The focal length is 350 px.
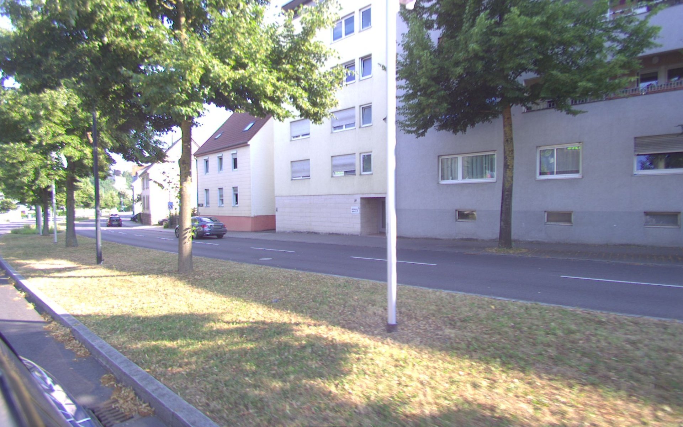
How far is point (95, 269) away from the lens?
946cm

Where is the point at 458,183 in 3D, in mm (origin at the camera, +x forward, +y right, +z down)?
(16612, 5697, -1296)

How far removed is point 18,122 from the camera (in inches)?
544

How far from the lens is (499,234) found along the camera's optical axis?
1545 cm

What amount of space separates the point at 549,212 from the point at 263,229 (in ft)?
66.3

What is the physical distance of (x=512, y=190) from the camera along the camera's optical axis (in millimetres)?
12886

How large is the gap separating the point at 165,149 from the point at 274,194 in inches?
493

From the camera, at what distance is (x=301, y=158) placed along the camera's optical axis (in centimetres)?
2363

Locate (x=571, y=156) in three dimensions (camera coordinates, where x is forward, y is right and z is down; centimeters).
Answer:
(1400, 927, -216)

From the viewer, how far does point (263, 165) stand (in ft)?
93.3

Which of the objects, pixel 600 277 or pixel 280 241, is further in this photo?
pixel 280 241

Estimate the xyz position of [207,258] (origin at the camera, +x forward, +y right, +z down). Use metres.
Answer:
(12.30, -4.46, 1.57)

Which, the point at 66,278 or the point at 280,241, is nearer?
the point at 66,278

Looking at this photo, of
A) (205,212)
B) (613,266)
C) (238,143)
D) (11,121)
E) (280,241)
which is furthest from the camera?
(205,212)

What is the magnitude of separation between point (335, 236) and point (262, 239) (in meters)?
4.67

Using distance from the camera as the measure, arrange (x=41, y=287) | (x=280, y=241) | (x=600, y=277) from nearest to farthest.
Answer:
(x=41, y=287) < (x=600, y=277) < (x=280, y=241)

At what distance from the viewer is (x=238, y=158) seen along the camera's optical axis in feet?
94.0

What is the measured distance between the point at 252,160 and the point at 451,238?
1696 centimetres

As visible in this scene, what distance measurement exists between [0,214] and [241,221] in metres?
73.7

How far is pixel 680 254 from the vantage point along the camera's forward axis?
10641 millimetres

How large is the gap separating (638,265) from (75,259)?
1707 cm

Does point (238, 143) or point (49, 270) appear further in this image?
point (238, 143)

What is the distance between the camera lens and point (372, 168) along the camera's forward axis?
19709mm
